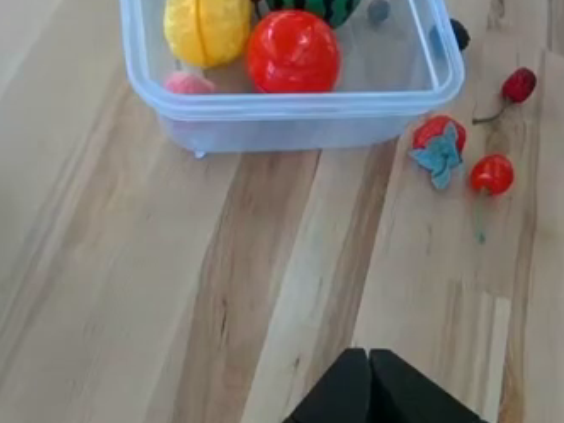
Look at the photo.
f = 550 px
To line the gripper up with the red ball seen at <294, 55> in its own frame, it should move 2.9 centimeters to the left and 6.9 centimeters up.
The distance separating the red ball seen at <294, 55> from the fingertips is 24.2 centimeters.
